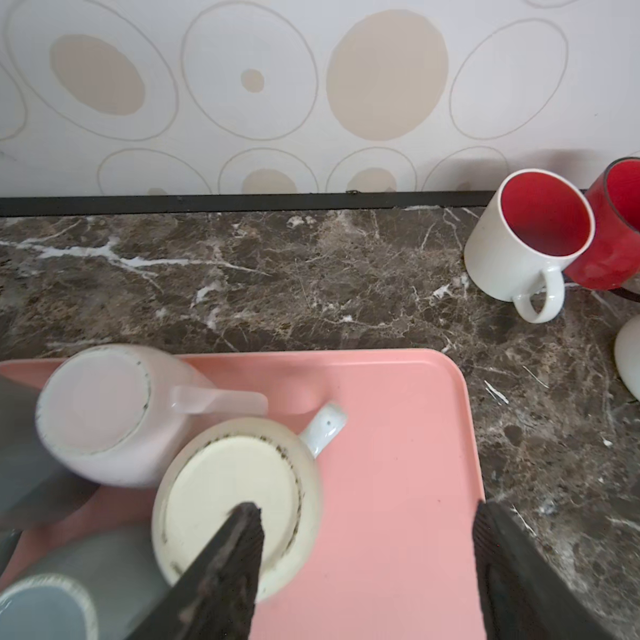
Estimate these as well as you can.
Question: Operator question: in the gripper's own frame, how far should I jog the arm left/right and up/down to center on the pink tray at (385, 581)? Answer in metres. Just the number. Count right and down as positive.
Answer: 0.014, 0.179

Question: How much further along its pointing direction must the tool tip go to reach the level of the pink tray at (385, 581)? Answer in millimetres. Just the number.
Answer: 87

